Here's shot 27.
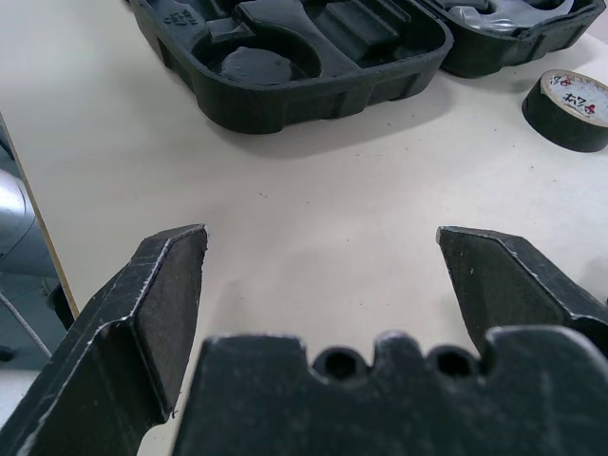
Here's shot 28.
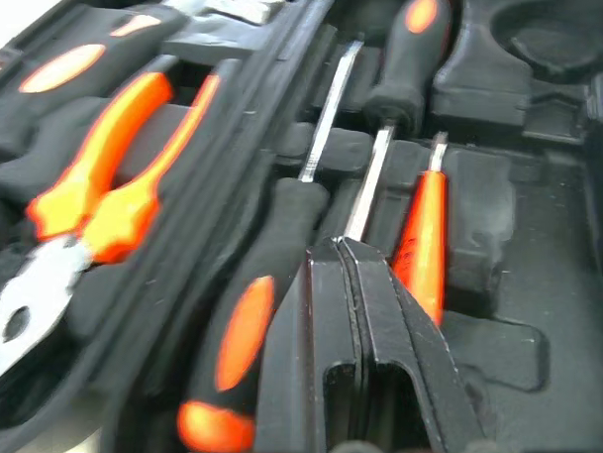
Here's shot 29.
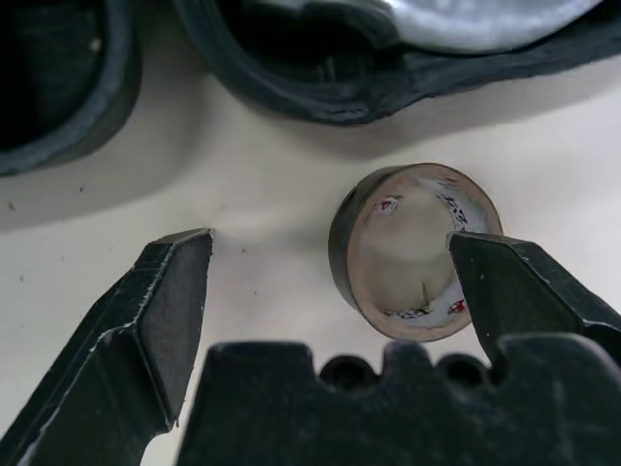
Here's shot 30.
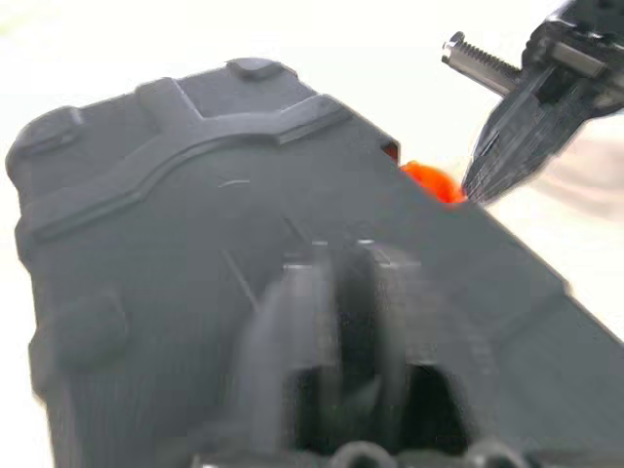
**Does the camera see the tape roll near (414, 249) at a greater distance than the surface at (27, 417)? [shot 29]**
Yes

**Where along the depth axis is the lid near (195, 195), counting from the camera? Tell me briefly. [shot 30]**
That's 5.0 inches.

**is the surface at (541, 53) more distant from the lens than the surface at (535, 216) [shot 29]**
No

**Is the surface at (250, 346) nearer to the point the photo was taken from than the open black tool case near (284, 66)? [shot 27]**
Yes

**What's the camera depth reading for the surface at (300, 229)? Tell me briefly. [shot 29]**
Depth: 4.4 inches.

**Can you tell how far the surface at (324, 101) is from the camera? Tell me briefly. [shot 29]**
Depth: 3.6 inches.

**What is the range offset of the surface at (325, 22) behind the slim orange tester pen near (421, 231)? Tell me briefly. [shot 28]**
About 2.6 inches.

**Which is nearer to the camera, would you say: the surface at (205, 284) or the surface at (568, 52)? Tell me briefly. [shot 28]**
That would be the surface at (205, 284).

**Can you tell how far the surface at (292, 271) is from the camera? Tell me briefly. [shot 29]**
About 4.4 inches.

